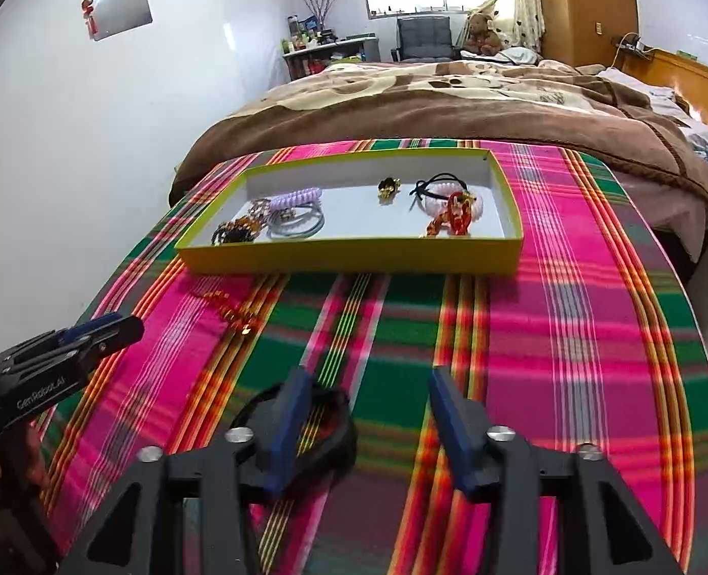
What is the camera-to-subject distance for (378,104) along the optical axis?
0.74 metres

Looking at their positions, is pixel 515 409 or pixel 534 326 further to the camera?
pixel 534 326

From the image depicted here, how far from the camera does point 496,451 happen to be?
0.223 feet

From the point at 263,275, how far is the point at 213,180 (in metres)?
0.27

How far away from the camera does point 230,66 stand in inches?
63.28

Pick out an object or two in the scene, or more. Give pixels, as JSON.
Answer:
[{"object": "dark loop bracelet", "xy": [341, 424]}]

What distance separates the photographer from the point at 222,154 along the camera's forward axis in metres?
0.77

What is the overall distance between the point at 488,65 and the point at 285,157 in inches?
48.91

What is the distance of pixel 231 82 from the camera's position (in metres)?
1.66

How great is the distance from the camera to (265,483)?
64 mm

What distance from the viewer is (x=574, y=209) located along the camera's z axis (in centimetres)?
23.6

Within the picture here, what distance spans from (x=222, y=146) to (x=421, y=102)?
0.56m

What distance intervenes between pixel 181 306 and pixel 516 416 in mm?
259

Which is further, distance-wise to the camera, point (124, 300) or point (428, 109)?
point (428, 109)

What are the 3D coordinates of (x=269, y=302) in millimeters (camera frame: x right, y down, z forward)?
(-61, 11, 221)

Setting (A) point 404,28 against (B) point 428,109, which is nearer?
(B) point 428,109

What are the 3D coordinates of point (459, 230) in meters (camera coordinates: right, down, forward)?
(0.081, -0.044, 0.228)

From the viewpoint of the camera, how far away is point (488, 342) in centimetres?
16.6
